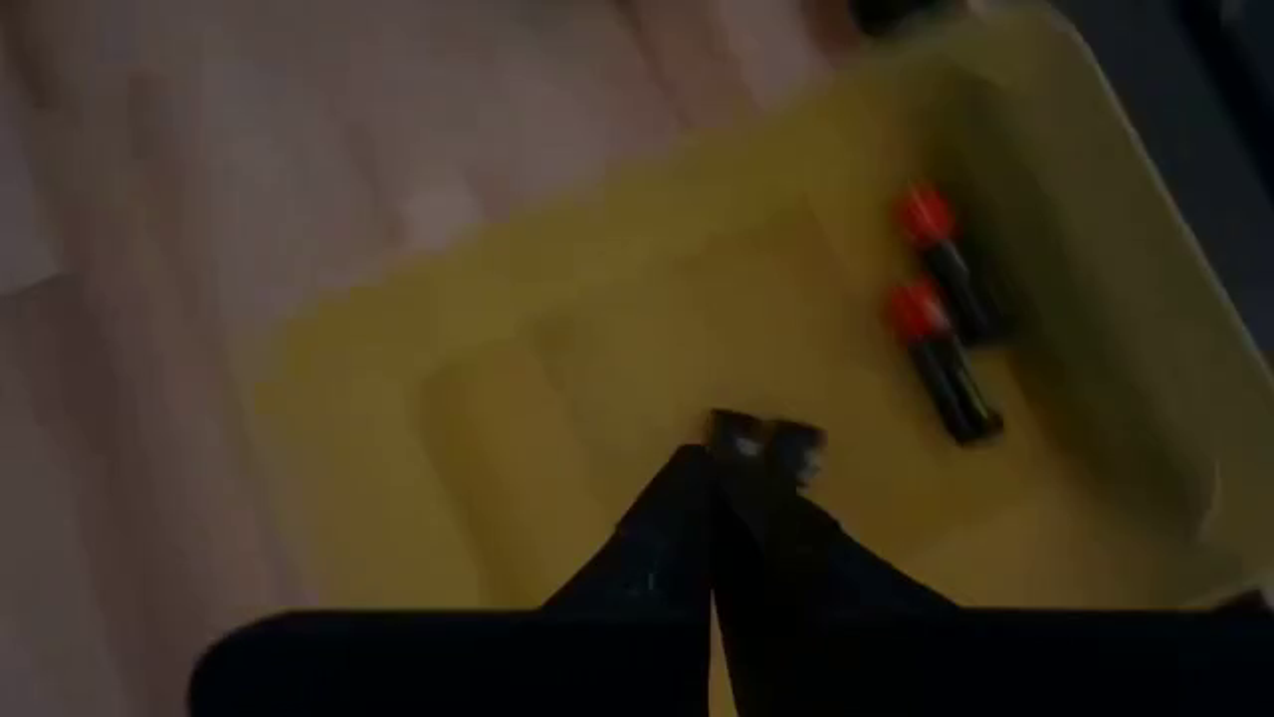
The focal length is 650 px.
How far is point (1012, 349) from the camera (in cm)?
17.6
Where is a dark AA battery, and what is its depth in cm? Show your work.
Pixel: (922, 325)
Edge pixels: (903, 288), (981, 438)
Span in the image = √((981 − 903)² + (438 − 288)²) = 169 px
Actual span ≈ 4.5 cm
Depth = focal length × actual span / span in the image = 650 × 4.5 / 169 = 17.3 cm
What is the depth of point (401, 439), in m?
0.183
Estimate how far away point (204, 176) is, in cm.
19.1
